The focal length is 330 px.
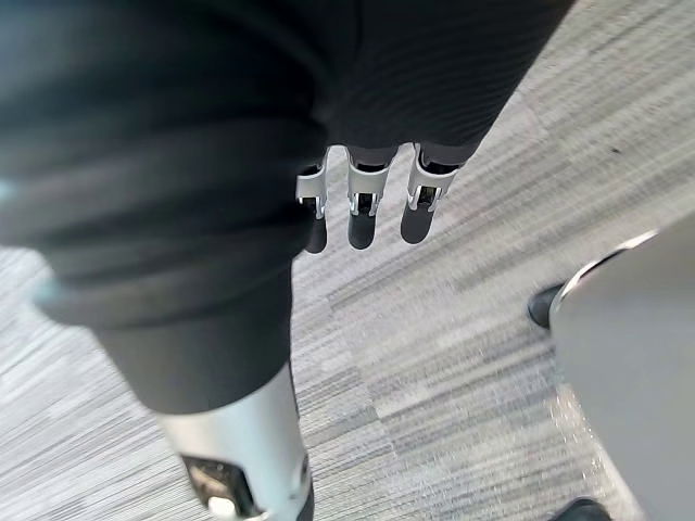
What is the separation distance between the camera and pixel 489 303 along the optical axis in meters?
0.55

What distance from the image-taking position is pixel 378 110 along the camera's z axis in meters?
0.08

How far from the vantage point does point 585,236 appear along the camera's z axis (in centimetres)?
50.6

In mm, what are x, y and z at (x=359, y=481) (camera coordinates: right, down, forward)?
(37, 378, 602)

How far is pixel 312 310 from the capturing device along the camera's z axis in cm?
66.5

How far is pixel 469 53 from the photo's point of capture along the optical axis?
63mm

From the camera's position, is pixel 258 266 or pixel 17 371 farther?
pixel 17 371

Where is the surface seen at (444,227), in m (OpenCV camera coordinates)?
(0.186, -0.083, 0.582)

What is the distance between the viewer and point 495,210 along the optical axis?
0.55 m

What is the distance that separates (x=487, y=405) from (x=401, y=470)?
19.0cm

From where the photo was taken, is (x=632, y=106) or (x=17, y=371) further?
(x=17, y=371)

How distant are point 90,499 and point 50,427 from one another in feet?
0.80

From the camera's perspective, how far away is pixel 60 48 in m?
0.03

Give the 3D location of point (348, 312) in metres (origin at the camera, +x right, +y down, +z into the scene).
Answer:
(0.017, 0.073, 0.637)

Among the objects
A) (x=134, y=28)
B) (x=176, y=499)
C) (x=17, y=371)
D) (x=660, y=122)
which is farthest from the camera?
(x=17, y=371)

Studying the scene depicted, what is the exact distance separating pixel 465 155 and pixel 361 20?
0.08 meters

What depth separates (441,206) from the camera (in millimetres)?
585

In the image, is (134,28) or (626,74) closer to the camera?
(134,28)

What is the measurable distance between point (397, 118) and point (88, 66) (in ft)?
0.21

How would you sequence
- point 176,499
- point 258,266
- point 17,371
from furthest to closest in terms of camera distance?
point 17,371 > point 176,499 > point 258,266

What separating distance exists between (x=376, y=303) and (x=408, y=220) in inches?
17.77

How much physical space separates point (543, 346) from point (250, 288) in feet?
1.90

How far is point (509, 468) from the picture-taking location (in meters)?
0.52
